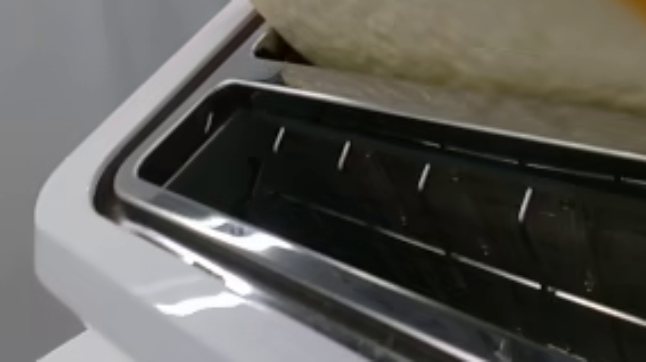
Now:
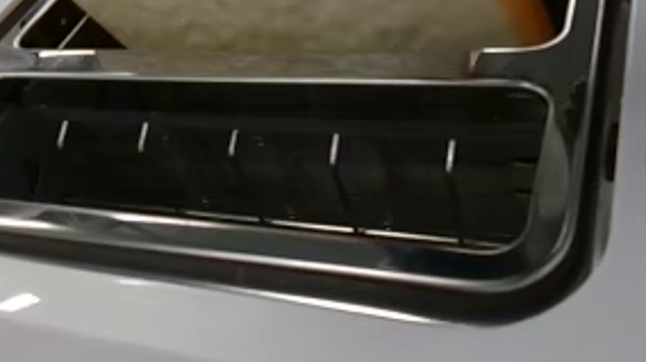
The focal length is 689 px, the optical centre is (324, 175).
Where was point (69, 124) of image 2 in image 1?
[285, 131]
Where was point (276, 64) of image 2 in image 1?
[474, 107]
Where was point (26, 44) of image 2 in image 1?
[258, 53]
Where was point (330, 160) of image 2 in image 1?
[519, 216]
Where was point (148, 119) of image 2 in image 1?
[351, 139]
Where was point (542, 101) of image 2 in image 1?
out of view
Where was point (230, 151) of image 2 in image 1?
[420, 186]
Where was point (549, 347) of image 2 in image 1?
out of view
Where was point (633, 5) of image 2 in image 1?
out of view
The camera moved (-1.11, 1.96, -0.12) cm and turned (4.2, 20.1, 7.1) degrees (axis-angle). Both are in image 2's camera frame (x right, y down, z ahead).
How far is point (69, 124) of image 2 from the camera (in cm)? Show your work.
Match in image 1: (285, 131)
Lens distortion: small
Corrected for the turn = (285, 131) rotated by (-4.2, -20.1, -7.1) degrees = (25, 202)
Parallax in y = 202 − 124 = 78 px
Pixels from centre = 202 − 175 = 27 px
Depth = (focal length × move down − pixels from centre × move ahead) ÷ parallax = (689 × 1.96 − 27 × (-0.12)) ÷ 78 = (1350.44 − (-3.24)) ÷ 78 = 1353.68 ÷ 78 = 17.4 cm
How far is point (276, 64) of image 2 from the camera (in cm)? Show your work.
Match in image 1: (474, 107)
Lens distortion: small
Corrected for the turn = (474, 107) rotated by (-4.2, -20.1, -7.1) degrees = (223, 156)
Parallax in y = 156 − 64 = 92 px
Pixels from centre = 156 − 175 = -19 px
Depth = (focal length × move down − pixels from centre × move ahead) ÷ parallax = (689 × 1.96 − (-19) × (-0.12)) ÷ 92 = (1350.44 − 2.28) ÷ 92 = 1348.16 ÷ 92 = 14.7 cm
